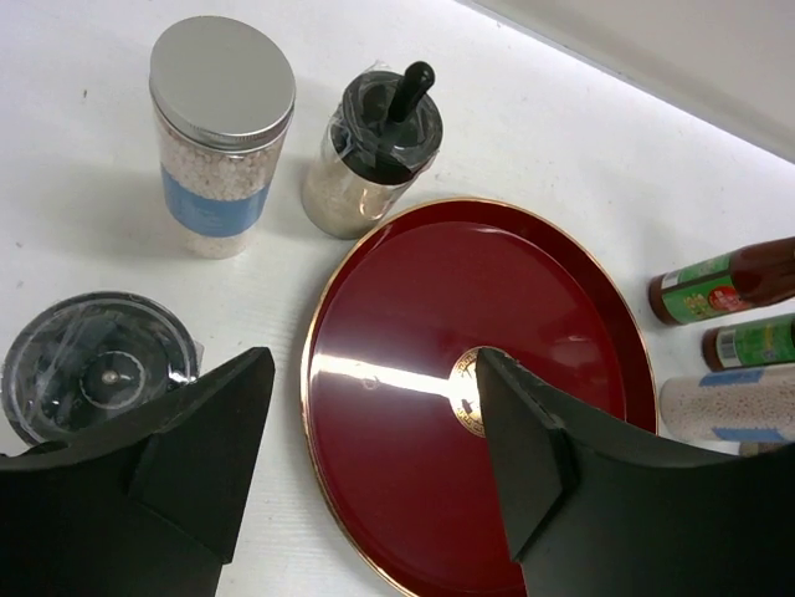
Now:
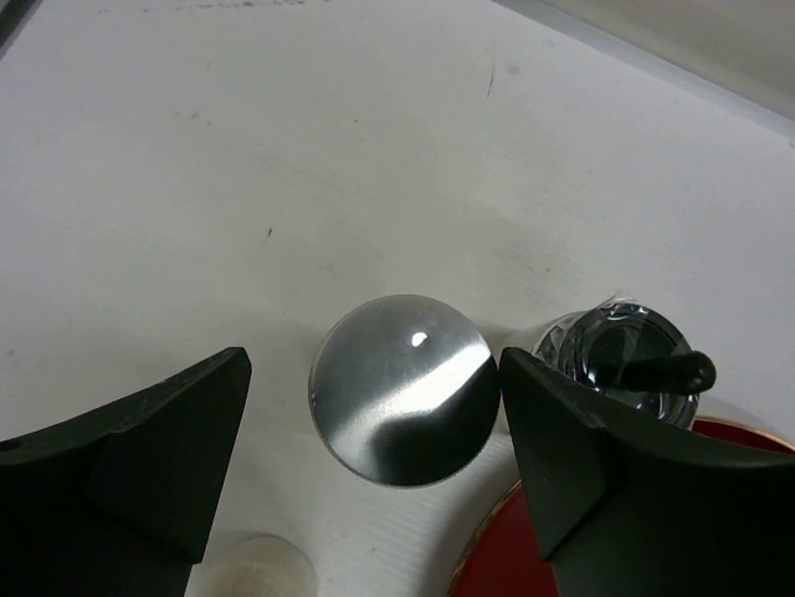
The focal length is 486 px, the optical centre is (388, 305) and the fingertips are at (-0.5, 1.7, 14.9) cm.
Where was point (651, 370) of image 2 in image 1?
[401, 95]
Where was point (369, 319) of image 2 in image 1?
[191, 26]
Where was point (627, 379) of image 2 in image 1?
[391, 114]
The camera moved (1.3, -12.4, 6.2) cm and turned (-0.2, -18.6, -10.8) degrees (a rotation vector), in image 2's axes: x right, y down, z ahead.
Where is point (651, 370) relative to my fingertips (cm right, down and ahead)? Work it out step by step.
In image 1: (401, 95)
Lens distortion: small
With the camera's turn undone = (401, 95) rotated by (0.2, 18.6, 10.8) degrees = (610, 99)
Shift in y = 99 − 370 = -271 px
Pixels from centre = 99 − 305 = -206 px
Depth = (focal length × move down − pixels from centre × move ahead) / shift = (486 × (-12.4) − (-206) × 6.2) / (-271) = (-6026.4 − (-1277.2)) / (-271) = -4749.2 / (-271) = 17.5 cm
Right of the camera = (x − centre x) × depth / focal length = (651 − 388) × 17.5 / 486 = 9.5 cm
Down from the camera = (y − centre y) × depth / focal length = (370 − 305) × 17.5 / 486 = 2.3 cm
From the fingertips = (right, down, depth) − fingertips = (9.5, 2.3, 17.5) − (-0.5, 1.7, 14.9) = (10.0, 0.6, 2.6) cm
Between the fingers? no
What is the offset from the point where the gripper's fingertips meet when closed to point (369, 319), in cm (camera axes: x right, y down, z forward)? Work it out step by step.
In image 1: (191, 26)
Lens distortion: small
With the camera's turn undone = (191, 26) rotated by (0.2, 18.6, 10.8) degrees = (409, 24)
Shift in y = 24 − 319 = -295 px
Pixels from centre = 24 − 305 = -281 px
Depth = (focal length × move down − pixels from centre × move ahead) / shift = (486 × (-12.4) − (-281) × 6.2) / (-295) = (-6026.4 − (-1742.2)) / (-295) = -4284.2 / (-295) = 14.5 cm
Right of the camera = (x − centre x) × depth / focal length = (369 − 388) × 14.5 / 486 = -0.6 cm
Down from the camera = (y − centre y) × depth / focal length = (319 − 305) × 14.5 / 486 = 0.4 cm
From the fingertips = (right, down, depth) − fingertips = (-0.6, 0.4, 14.5) − (-0.5, 1.7, 14.9) = (-0.1, -1.3, -0.4) cm
Between the fingers? maybe
